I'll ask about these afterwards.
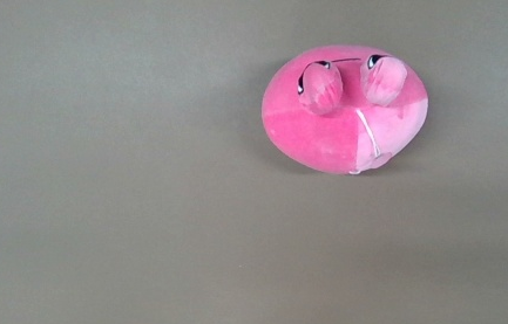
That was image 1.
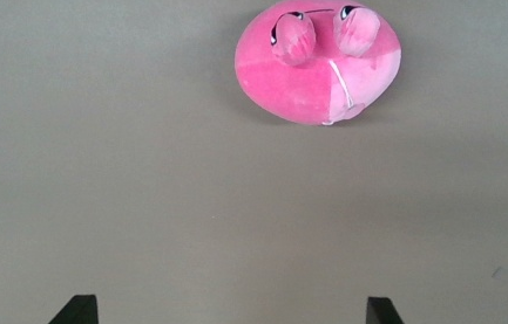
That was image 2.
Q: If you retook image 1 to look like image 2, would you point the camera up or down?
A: down
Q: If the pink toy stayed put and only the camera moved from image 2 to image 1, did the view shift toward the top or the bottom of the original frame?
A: the top
